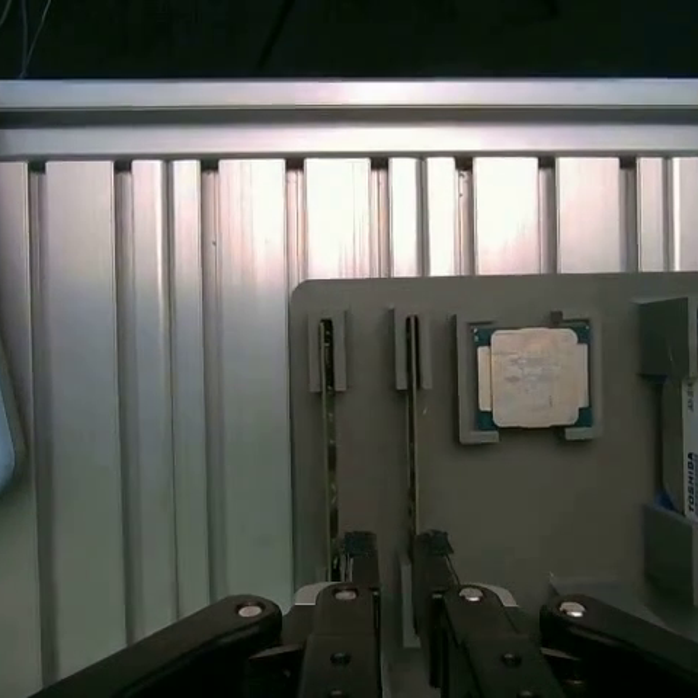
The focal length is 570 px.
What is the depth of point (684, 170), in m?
0.274
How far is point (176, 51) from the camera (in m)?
1.066
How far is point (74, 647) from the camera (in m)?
0.265
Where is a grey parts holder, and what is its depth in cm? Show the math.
Location: (534, 505)
Opposite edges: (293, 463), (657, 455)
Size in pixels = √((657 - 293)² + (463 - 455)²) = 364 px
Actual size ≈ 16.9 cm
Distance from the camera = focal length × actual size / size in pixels = 570 × 16.9 / 364 = 26.5 cm
